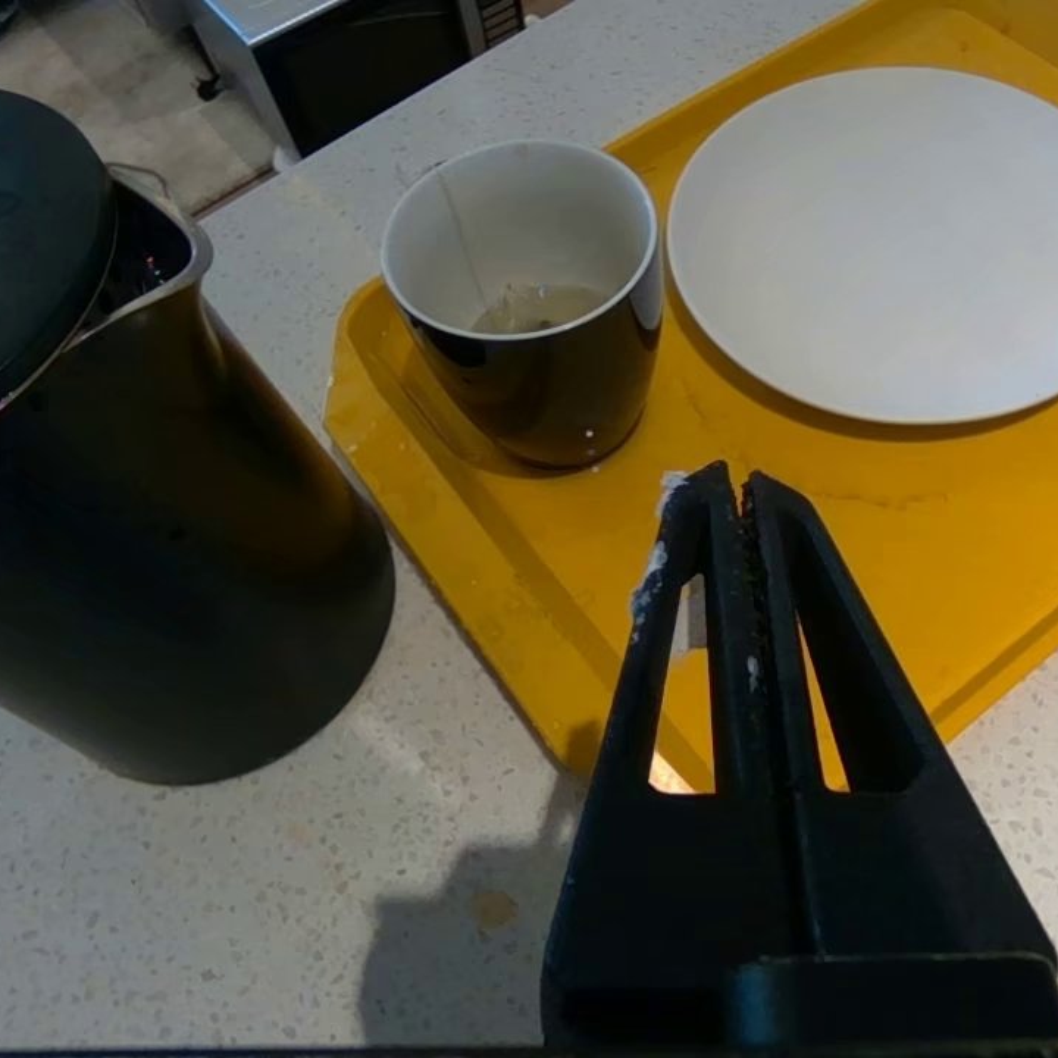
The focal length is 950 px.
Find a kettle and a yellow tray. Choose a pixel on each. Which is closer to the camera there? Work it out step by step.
Kettle: at (31, 490), depth ≈ 20.6 cm
Yellow tray: at (997, 519), depth ≈ 35.8 cm
Depths: 20.6 < 35.8
Closer to the camera: kettle
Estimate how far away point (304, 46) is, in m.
1.477
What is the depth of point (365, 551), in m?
0.333
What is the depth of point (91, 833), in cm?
31.4
